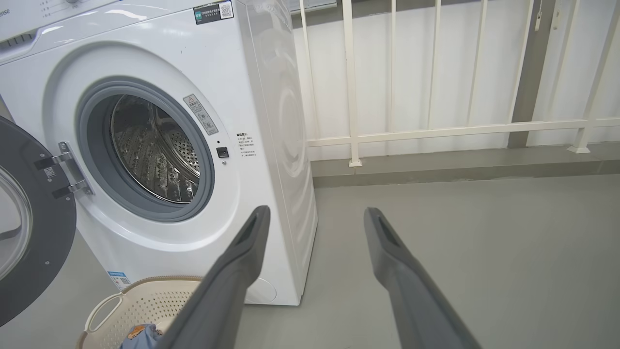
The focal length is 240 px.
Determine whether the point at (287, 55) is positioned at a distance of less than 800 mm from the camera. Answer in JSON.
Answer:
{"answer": true}
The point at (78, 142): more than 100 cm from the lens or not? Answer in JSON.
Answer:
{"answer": false}
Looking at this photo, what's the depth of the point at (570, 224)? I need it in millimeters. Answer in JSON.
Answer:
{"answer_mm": 736}
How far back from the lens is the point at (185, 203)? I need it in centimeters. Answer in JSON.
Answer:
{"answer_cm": 56.1}
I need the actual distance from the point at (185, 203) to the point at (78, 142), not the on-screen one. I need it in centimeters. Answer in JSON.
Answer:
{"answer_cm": 25.5}
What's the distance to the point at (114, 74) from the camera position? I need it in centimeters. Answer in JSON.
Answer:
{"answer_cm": 42.5}
